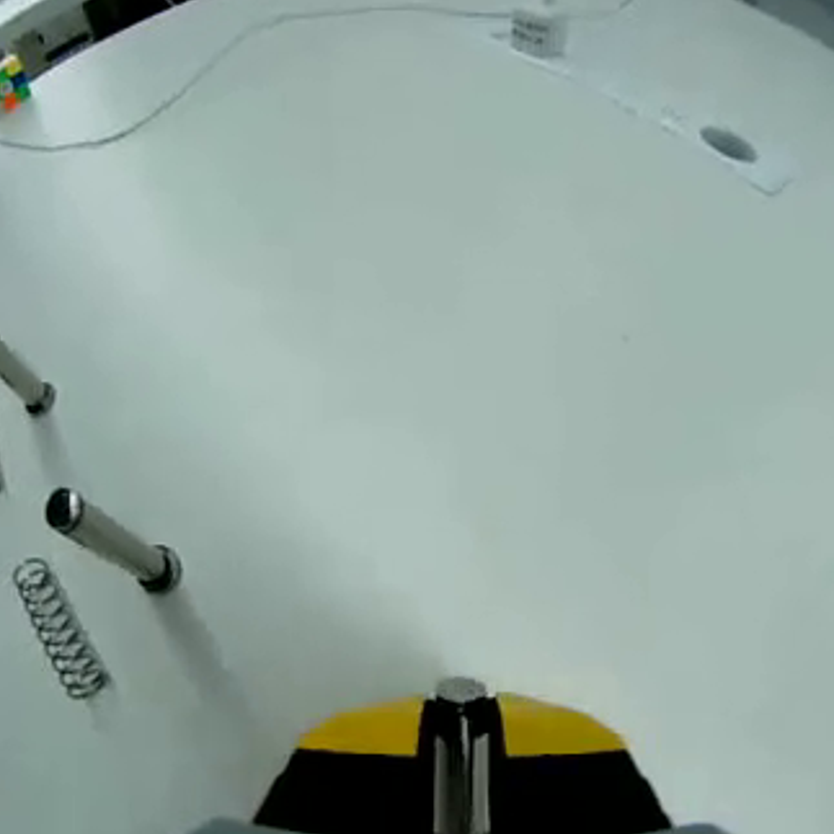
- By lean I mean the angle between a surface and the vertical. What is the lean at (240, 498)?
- 90 deg
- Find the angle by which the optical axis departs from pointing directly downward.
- 30 deg
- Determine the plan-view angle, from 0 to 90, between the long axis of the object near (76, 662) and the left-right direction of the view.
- 47 deg
